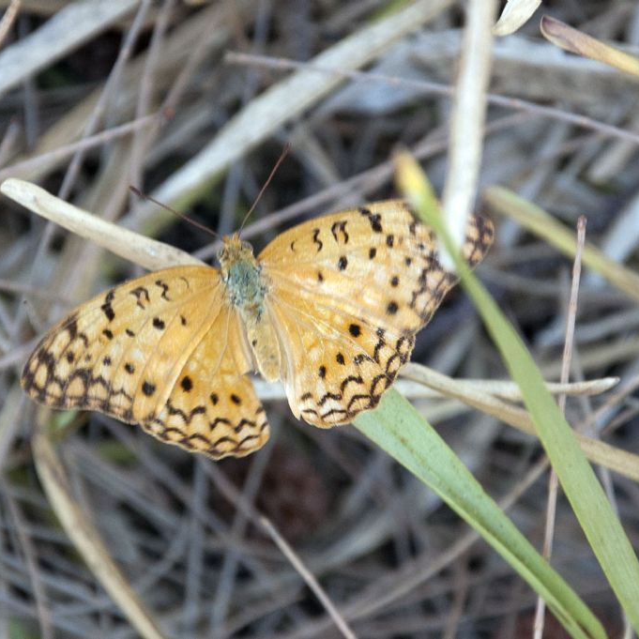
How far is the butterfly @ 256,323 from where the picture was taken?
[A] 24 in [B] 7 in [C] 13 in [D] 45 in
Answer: [B] 7 in
